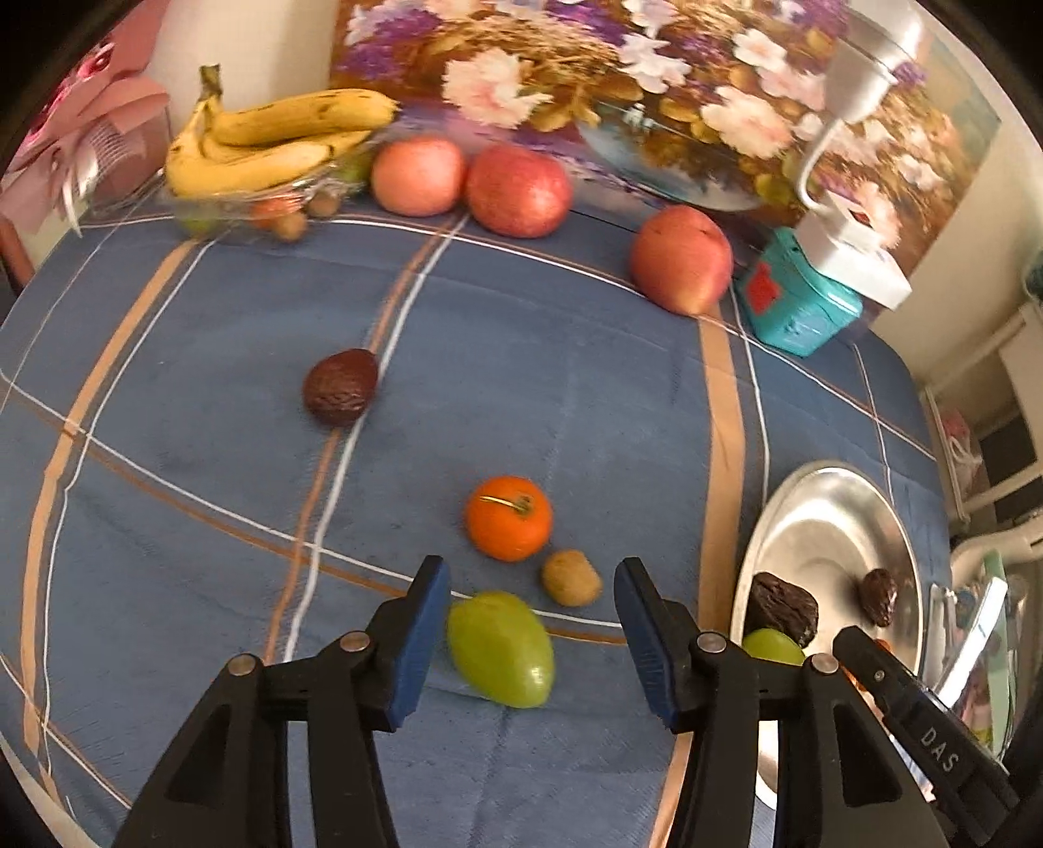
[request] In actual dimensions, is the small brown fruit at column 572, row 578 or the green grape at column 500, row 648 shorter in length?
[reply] small brown fruit
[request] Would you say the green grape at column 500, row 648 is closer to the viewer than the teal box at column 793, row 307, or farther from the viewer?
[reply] closer
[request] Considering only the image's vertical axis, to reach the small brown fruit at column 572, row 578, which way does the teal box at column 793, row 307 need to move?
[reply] down
